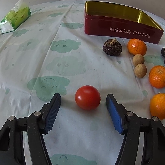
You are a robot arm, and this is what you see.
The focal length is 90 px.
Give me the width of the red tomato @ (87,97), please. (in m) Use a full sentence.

The physical width of the red tomato @ (87,97) comes out to 0.031 m.

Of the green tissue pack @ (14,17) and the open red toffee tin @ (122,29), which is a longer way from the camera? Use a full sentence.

Comparing how far the green tissue pack @ (14,17) and the open red toffee tin @ (122,29) are from the camera, the farther is the green tissue pack.

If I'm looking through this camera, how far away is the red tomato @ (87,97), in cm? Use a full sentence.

The camera sees the red tomato @ (87,97) at a depth of 10.2 cm.

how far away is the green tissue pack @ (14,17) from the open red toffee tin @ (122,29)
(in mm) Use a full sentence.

In the real scene, the open red toffee tin @ (122,29) and the green tissue pack @ (14,17) are separated by 368 mm, point to point.

